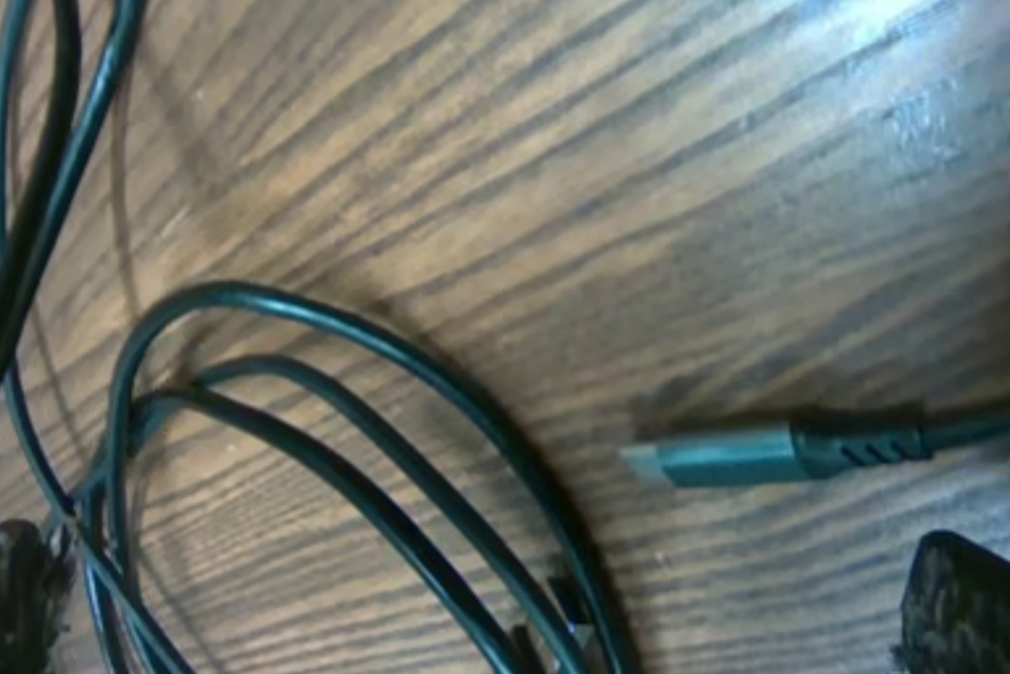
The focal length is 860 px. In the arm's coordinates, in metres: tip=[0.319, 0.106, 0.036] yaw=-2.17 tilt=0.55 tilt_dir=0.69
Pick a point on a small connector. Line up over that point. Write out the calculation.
Small connector: pixel (827, 443)
Going straight down, the gripper lands at: (643, 416)
Offset right in the image ≈ 0.027 m
Offset up in the image ≈ 0.005 m, ignoring height (the point only appears below the landing spot because of the viewpoint)
Image right, in the arm's axes = (cos(yaw), sin(yaw)) = (cos(-2.17), sin(-2.17)) = (-0.564, -0.826)
Image up, in the arm's axes = (-sin(yaw), cos(yaw)) = (0.826, -0.564)
Move = offset right * image right + offset up * image up = 0.027 * (-0.564, -0.826) + 0.005 * (0.826, -0.564) = (-0.011, -0.025) m
Goal = tip + move = (0.319, 0.106) + (-0.011, -0.025) = (0.308, 0.081) m
Distance to move = sqrt((-0.011)^2 + (-0.025)^2) = 0.027 m
Lined up before moving (within 0.02 m)? 0.027 >= 0.02, so no
